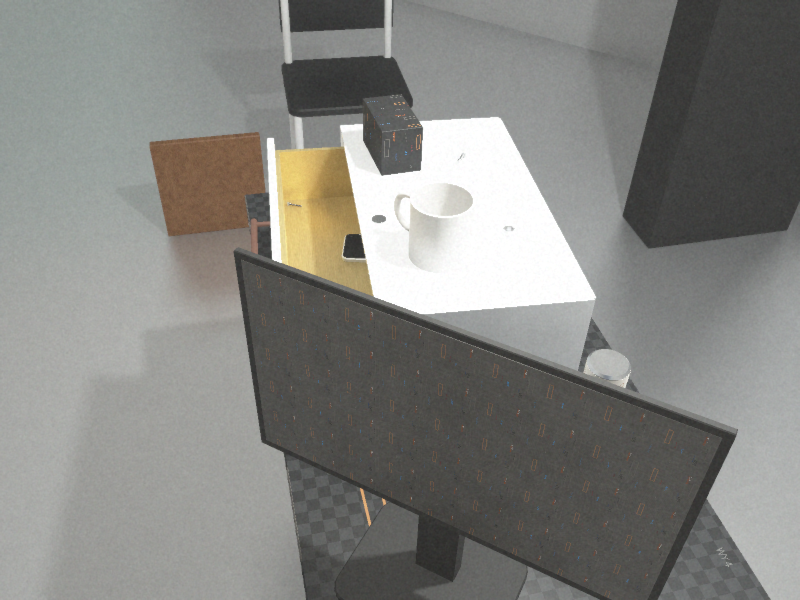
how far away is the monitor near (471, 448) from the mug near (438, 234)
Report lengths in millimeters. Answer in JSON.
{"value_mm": 318}
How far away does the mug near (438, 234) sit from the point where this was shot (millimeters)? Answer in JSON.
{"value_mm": 1009}
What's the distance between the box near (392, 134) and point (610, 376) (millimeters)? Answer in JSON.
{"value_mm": 497}
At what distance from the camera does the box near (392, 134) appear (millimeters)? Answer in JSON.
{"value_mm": 1196}
